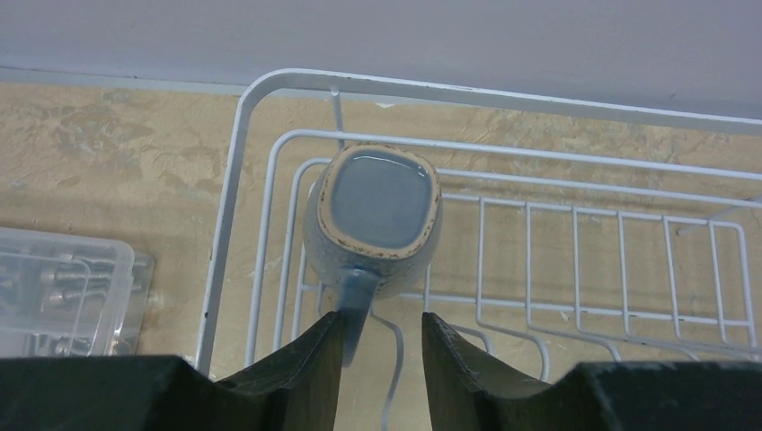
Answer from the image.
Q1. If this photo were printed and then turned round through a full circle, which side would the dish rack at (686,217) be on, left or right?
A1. Right

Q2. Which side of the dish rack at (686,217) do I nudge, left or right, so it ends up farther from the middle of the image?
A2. Left

